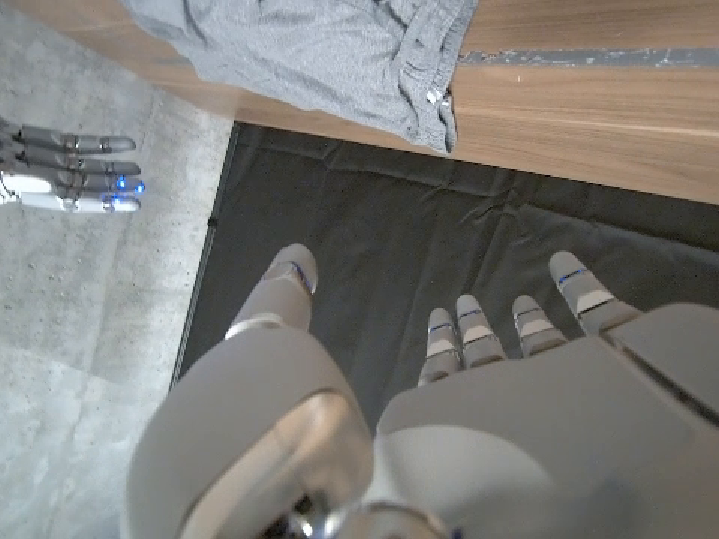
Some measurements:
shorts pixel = (315, 54)
